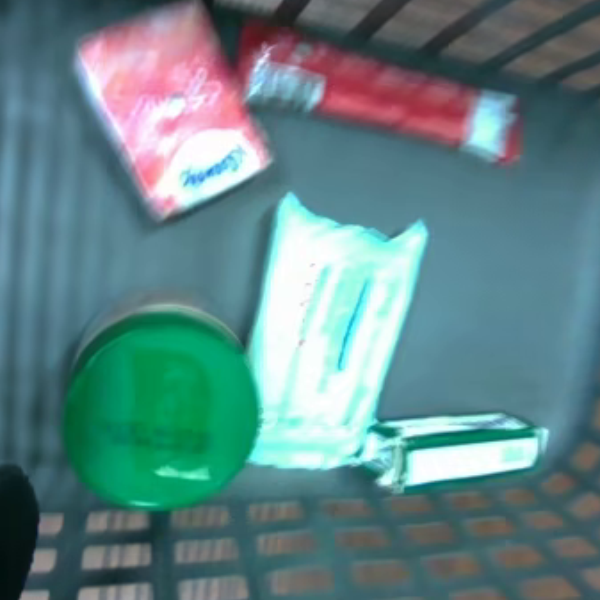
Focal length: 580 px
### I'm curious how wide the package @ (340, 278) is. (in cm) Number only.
6.8

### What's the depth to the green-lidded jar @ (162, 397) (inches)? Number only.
7.5

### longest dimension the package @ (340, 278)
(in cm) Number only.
12.1

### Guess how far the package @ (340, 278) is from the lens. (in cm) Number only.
26.4

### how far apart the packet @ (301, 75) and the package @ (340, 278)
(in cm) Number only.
9.4

